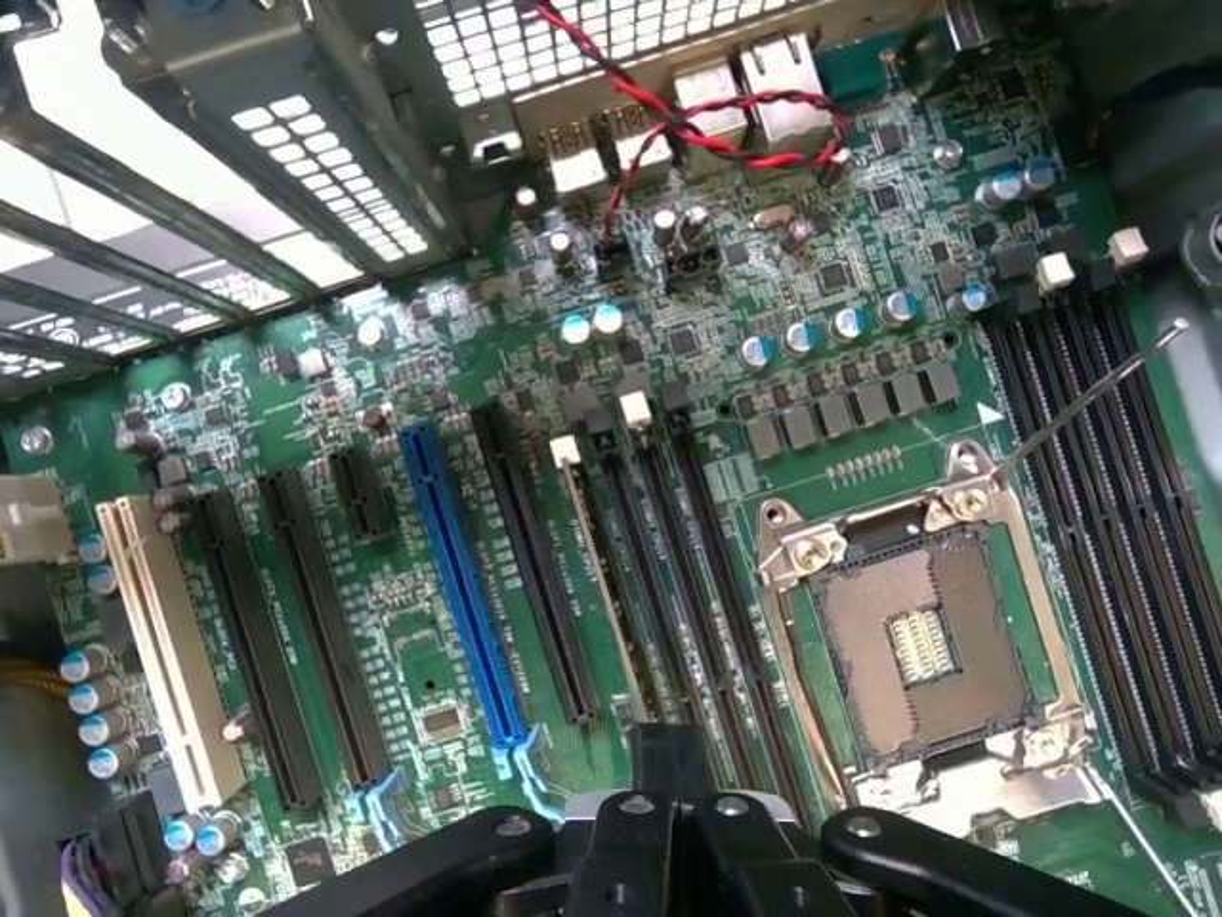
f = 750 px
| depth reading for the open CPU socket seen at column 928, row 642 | 8.3 inches |
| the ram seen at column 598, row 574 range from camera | 8.1 inches |
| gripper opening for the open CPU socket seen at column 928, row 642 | 3.1 inches |
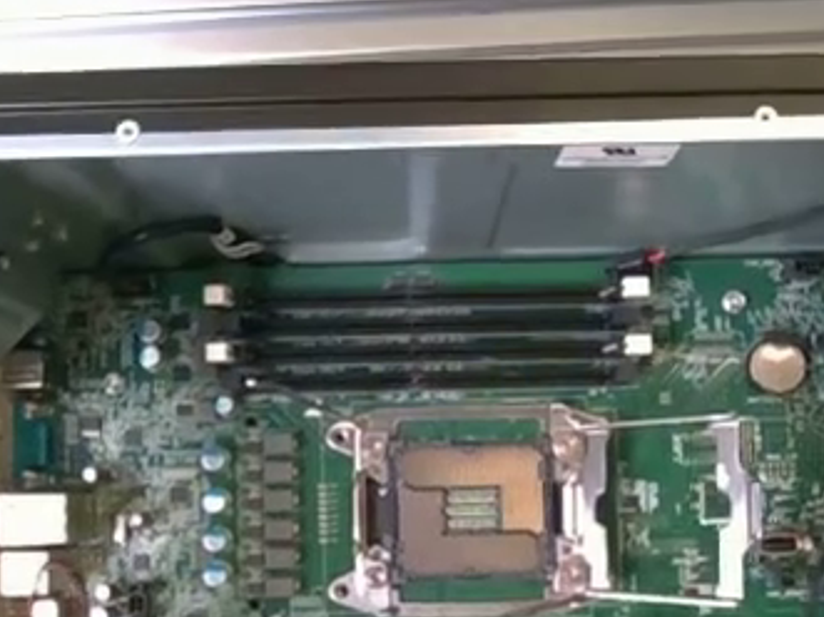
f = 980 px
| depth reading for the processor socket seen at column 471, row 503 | 14.0 inches |
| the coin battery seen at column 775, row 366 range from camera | 14.0 inches |
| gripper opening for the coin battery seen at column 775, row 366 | 0.9 inches |
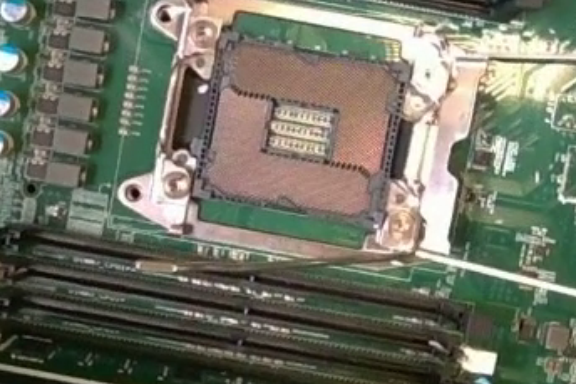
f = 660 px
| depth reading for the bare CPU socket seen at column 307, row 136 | 8.1 inches |
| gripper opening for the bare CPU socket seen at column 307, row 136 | 3.4 inches |
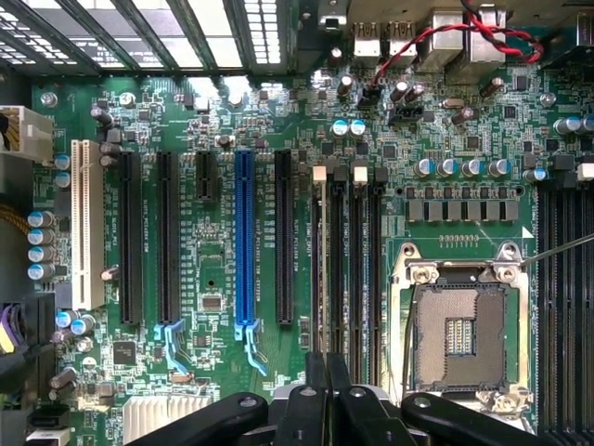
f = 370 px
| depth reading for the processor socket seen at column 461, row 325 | 7.8 inches |
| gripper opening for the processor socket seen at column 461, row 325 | 2.0 inches |
